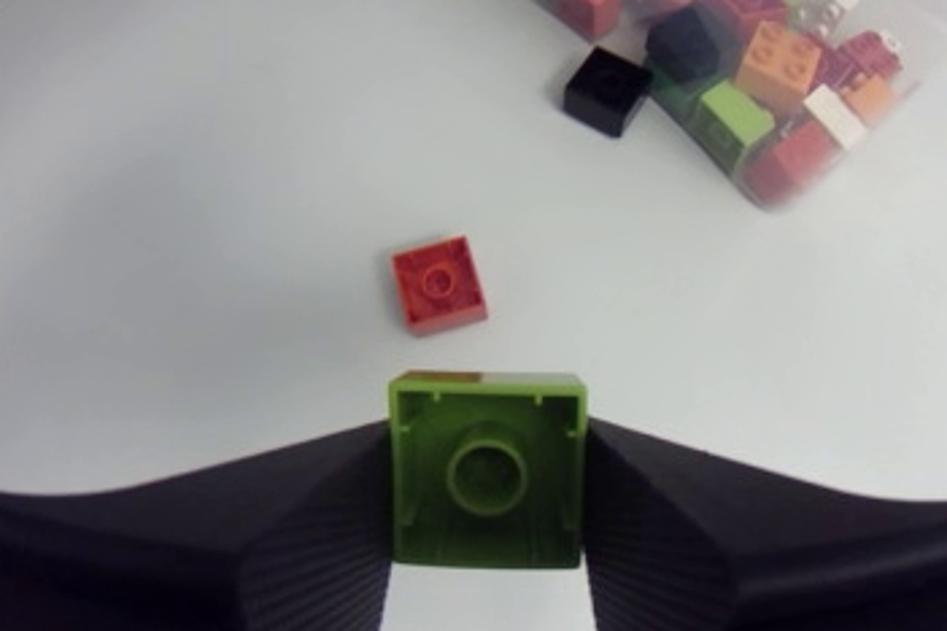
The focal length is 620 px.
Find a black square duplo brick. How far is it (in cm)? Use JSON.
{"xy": [608, 84], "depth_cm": 27.7}
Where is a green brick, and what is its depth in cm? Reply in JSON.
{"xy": [486, 427], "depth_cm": 9.7}
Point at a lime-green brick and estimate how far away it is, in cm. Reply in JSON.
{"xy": [732, 122], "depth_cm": 24.4}
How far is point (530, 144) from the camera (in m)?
0.288
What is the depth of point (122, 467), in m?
0.242
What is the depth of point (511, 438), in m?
0.096
